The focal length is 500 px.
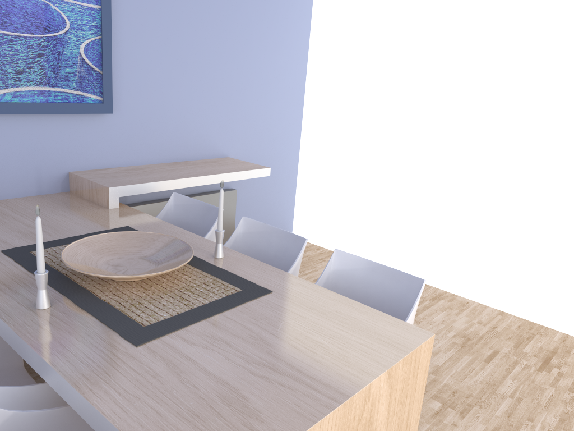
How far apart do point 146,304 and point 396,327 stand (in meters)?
0.86

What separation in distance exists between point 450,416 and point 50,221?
217cm

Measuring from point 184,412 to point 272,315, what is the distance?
0.56 metres

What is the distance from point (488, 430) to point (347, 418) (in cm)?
135

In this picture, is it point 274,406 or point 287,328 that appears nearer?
point 274,406

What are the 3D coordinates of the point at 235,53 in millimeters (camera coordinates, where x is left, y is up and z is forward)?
(387, 1225, 3753)

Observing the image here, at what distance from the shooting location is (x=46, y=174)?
290 centimetres

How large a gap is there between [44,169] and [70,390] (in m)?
1.97

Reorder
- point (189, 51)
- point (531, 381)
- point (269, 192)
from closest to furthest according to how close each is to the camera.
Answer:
1. point (531, 381)
2. point (189, 51)
3. point (269, 192)

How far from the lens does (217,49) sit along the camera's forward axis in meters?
3.62

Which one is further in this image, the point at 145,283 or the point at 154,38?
the point at 154,38

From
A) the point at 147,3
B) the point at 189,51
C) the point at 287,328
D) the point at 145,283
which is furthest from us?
the point at 189,51

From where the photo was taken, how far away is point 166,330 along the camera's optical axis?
5.08ft

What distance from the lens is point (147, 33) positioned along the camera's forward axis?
10.4 feet

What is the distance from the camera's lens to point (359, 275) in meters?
2.17

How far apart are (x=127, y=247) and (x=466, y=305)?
2.57m

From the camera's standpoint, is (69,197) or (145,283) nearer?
(145,283)

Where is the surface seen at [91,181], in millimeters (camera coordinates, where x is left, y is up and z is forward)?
(1114, 193, 2836)

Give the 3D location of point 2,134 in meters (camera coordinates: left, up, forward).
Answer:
(1.53, 0.44, 2.68)

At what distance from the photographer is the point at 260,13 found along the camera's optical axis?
3.84 m

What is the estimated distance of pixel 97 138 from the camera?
309 cm

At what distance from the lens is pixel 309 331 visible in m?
1.62

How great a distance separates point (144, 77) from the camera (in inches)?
127
